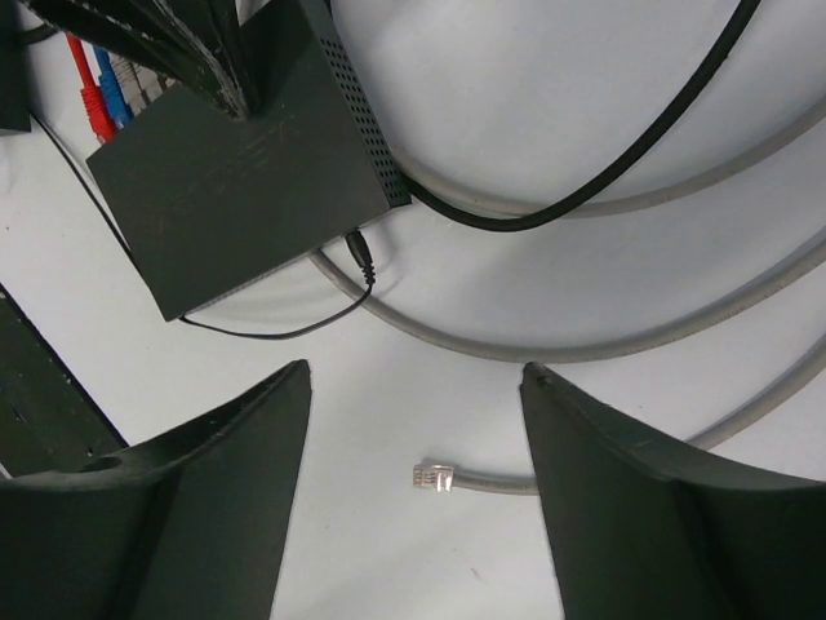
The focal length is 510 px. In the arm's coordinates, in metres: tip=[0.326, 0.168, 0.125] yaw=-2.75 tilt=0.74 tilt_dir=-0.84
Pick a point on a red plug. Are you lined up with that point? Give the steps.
Red plug: at (101, 123)
Spot straight below the gripper: (481, 305)
Offset right in the picture ≈ -0.207 m
Offset up in the picture ≈ 0.095 m
Picture right, in the arm's axes = (cos(yaw), sin(yaw)) = (cos(-2.75), sin(-2.75)) = (-0.924, -0.382)
Picture up, in the arm's axes = (-sin(yaw), cos(yaw)) = (0.382, -0.924)
Move = offset right × picture right + offset up × picture up = -0.207 × (-0.924, -0.382) + 0.095 × (0.382, -0.924) = (0.228, -0.009) m
New position = tip + move = (0.326, 0.168) + (0.228, -0.009) = (0.554, 0.159) m
Length of the move = √(0.228² + (-0.009)²) = 0.228 m
Lined up (within 0.02 m)? 0.228 ≥ 0.02, so no
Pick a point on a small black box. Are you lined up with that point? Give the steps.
Small black box: at (216, 199)
Spot straight below the gripper: (481, 305)
Offset right in the picture ≈ -0.127 m
Offset up in the picture ≈ 0.052 m
Picture right, in the arm's axes = (cos(yaw), sin(yaw)) = (cos(-2.75), sin(-2.75)) = (-0.924, -0.382)
Picture up, in the arm's axes = (-sin(yaw), cos(yaw)) = (0.382, -0.924)
Move = offset right × picture right + offset up × picture up = -0.127 × (-0.924, -0.382) + 0.052 × (0.382, -0.924) = (0.137, 0.000) m
New position = tip + move = (0.326, 0.168) + (0.137, 0.000) = (0.463, 0.168) m
Length of the move = √(0.137² + 0.000²) = 0.137 m
Lined up (within 0.02 m)? 0.137 ≥ 0.02, so no
